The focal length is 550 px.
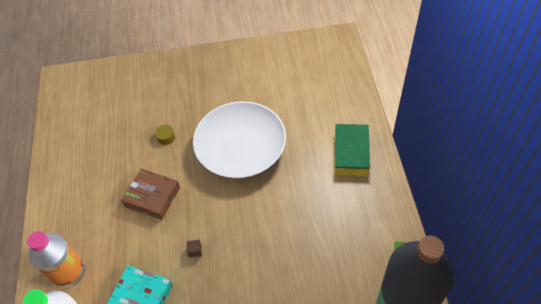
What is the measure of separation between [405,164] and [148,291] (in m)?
0.979

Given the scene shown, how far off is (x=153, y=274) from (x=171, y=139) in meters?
0.303

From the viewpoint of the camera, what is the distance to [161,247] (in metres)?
1.028

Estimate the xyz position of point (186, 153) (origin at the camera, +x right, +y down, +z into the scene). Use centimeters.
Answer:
(-17.4, 0.4, 114.4)

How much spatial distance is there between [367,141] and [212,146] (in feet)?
1.038

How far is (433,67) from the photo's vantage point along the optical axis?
4.283 ft

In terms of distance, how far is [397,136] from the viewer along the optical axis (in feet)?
5.664

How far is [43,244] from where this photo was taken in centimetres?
89.2

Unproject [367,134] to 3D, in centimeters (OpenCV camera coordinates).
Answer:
(19.5, -3.6, 110.4)

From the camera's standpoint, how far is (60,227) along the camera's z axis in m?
1.065

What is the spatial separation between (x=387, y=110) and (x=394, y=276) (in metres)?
1.448

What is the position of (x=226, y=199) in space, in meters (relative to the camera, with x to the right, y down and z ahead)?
(-0.085, 0.094, 1.078)

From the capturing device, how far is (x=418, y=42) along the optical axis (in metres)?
1.388

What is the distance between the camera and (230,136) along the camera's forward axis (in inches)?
45.58

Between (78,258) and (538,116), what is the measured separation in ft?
2.684

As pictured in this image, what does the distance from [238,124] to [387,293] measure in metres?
0.535

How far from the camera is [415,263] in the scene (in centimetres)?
68.8

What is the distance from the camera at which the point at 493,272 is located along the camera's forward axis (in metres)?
1.133
